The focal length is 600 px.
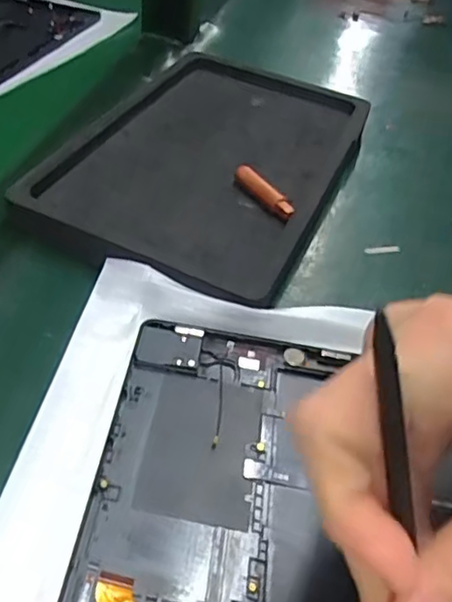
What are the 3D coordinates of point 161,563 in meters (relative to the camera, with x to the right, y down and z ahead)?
(-0.023, 0.093, 0.224)

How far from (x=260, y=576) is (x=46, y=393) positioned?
0.12 meters

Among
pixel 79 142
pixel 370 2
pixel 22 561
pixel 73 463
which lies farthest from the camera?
pixel 370 2

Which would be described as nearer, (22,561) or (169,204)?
(22,561)

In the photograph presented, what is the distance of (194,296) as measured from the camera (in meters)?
0.30

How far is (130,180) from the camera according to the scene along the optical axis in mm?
355

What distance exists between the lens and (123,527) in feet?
0.76

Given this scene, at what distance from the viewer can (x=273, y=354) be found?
0.975ft

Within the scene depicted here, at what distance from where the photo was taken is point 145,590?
0.710ft

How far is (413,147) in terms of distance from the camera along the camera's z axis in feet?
1.55

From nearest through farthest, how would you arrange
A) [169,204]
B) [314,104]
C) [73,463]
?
[73,463] → [169,204] → [314,104]

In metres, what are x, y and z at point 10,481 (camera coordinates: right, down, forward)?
(-0.084, 0.070, 0.237)

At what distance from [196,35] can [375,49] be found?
7.01 inches

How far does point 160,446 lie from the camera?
0.835ft

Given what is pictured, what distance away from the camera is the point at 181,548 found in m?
0.23

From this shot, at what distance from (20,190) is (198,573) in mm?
213

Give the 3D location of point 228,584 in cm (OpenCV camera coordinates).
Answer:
(0.0, 9.9, 22.2)

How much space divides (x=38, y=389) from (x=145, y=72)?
31.4 cm

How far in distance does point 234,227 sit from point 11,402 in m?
0.15

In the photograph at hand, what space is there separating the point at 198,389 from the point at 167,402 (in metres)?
0.01

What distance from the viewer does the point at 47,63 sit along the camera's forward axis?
0.49 metres

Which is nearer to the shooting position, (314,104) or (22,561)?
(22,561)

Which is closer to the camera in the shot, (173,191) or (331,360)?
(331,360)
